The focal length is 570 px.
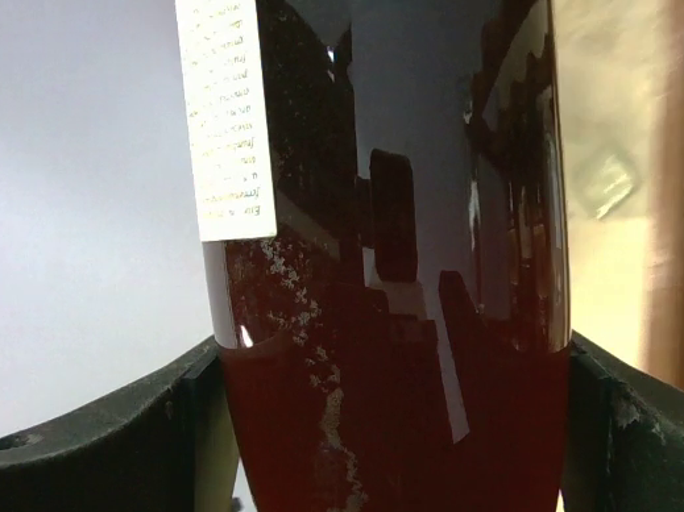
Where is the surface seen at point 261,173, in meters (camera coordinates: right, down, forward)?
(-0.013, -0.013, 0.096)

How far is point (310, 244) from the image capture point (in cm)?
9.3

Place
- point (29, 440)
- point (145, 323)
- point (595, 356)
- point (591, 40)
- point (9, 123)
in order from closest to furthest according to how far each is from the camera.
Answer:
point (29, 440)
point (595, 356)
point (591, 40)
point (9, 123)
point (145, 323)

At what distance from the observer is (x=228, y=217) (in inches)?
3.99

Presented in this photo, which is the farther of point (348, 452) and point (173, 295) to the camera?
point (173, 295)

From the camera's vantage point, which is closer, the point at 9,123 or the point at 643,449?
the point at 643,449

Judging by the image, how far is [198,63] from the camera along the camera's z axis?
0.10 metres

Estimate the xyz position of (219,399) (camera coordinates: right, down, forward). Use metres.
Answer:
(-0.024, 0.029, 0.116)

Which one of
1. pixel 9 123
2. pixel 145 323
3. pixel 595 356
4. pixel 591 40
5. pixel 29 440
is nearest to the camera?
pixel 29 440

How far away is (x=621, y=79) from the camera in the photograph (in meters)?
0.46

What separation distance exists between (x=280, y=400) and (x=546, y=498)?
0.174ft

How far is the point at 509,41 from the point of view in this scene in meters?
0.09

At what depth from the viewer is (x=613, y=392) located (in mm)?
92

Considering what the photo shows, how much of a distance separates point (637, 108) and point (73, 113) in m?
0.63

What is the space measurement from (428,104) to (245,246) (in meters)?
0.04

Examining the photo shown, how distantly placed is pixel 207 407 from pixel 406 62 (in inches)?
2.80

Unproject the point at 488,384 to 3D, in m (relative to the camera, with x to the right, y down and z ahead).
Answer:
(0.025, 0.022, 0.094)

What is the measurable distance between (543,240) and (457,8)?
0.04 m

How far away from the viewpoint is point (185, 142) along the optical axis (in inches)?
31.32

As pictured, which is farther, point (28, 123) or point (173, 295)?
point (173, 295)

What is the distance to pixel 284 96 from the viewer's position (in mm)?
93

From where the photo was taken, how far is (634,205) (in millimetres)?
444

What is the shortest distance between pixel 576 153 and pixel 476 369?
0.46m
